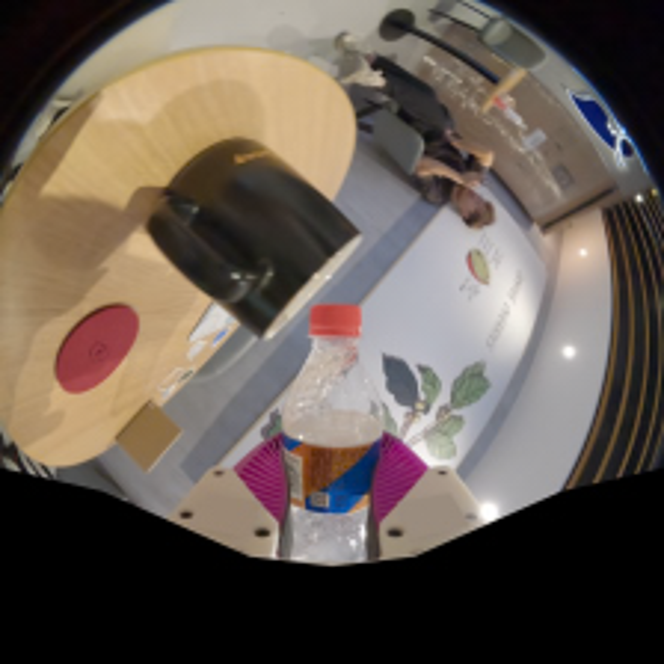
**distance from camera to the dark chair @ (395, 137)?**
Approximately 1.165 metres.

